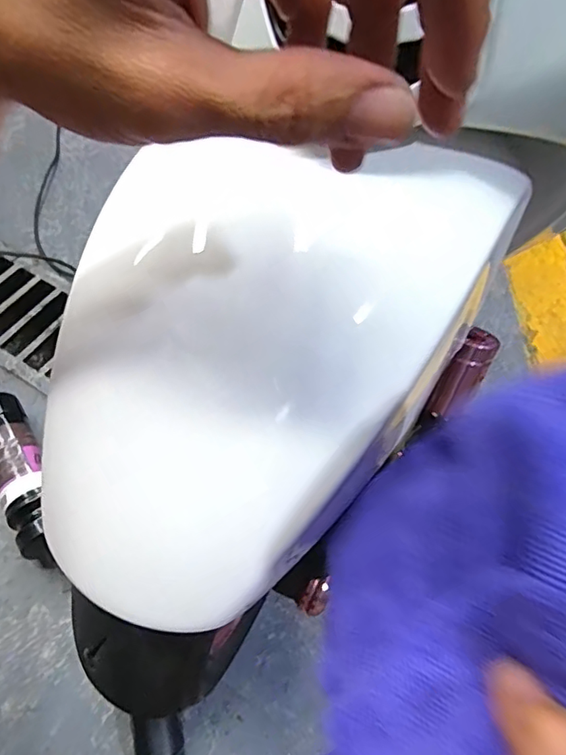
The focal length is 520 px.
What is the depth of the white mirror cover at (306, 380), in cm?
27.4
